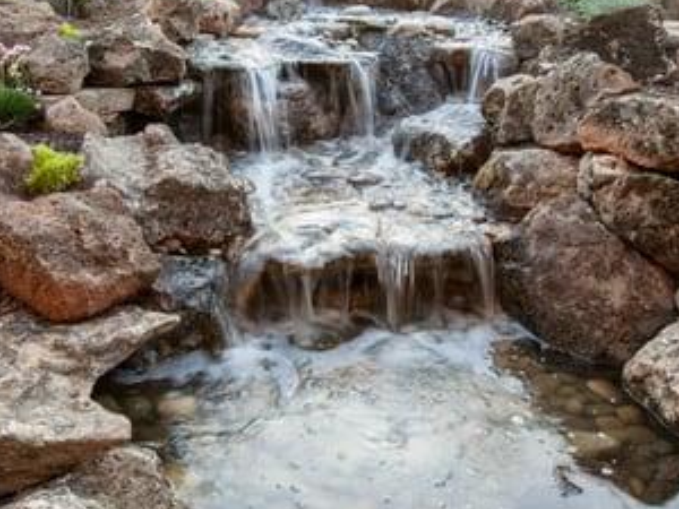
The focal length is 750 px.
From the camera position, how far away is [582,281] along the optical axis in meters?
3.91

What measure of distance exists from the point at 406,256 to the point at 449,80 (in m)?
2.51

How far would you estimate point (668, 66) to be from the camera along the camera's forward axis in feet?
14.9

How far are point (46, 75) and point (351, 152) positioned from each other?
221 cm

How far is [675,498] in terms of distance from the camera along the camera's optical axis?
2943 mm

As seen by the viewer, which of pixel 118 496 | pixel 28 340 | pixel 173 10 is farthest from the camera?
pixel 173 10

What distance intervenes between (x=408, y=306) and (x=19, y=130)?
7.98ft

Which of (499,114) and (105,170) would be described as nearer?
(105,170)

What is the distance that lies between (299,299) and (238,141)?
196cm

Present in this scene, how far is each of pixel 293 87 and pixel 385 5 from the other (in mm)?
3046

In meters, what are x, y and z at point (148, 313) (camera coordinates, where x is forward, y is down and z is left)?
(3.37, 0.26, 0.86)

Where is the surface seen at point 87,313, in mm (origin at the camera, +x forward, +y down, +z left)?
(3245, 249, 1089)

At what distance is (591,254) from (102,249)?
2.44 meters

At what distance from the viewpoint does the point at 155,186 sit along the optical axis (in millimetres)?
3924

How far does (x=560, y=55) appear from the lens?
16.9ft

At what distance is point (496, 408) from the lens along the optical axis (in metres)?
3.40

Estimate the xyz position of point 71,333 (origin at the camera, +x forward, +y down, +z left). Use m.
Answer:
(3.16, 0.33, 1.13)

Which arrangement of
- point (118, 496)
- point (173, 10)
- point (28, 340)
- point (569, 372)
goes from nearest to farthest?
1. point (118, 496)
2. point (28, 340)
3. point (569, 372)
4. point (173, 10)

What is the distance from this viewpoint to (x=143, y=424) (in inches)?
125

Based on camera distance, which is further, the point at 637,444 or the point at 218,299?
the point at 218,299

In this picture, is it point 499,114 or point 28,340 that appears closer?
point 28,340

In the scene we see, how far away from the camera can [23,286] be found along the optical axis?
126 inches

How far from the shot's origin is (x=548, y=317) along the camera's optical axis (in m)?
3.96
